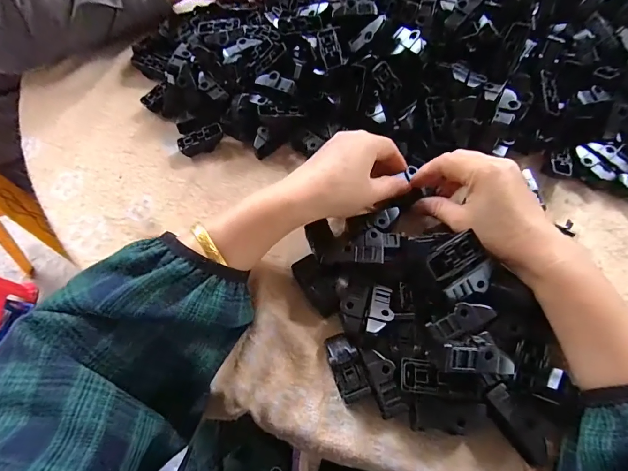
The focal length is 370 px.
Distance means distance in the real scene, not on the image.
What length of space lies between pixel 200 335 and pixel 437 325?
16.2 cm

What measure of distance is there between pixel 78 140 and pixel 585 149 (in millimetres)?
522

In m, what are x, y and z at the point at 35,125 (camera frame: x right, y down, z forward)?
(-0.311, -0.122, 0.415)

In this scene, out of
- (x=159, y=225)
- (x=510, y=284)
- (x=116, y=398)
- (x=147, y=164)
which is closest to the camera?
(x=116, y=398)

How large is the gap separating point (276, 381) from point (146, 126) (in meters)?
0.30

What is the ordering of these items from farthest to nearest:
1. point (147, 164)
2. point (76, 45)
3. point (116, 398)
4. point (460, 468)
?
point (76, 45), point (147, 164), point (460, 468), point (116, 398)

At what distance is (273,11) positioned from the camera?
0.43 meters

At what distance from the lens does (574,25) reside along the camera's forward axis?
0.38 metres

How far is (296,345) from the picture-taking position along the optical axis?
28.4 cm

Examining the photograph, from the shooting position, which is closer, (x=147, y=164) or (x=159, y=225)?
(x=159, y=225)

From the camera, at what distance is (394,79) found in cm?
36.7

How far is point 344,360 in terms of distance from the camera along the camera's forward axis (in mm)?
265

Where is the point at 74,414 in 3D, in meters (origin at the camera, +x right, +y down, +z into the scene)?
(-0.130, 0.097, 0.203)

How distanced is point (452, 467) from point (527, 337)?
0.10 metres

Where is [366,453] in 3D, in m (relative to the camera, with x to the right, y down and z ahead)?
(0.036, 0.148, 0.252)

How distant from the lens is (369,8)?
0.38 m

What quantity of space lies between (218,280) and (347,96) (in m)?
0.22

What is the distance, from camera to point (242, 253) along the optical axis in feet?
0.88

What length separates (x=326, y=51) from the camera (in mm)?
357

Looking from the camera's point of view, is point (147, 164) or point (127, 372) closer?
point (127, 372)

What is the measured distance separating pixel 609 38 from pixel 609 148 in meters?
0.11

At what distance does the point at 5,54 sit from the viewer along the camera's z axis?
444 mm
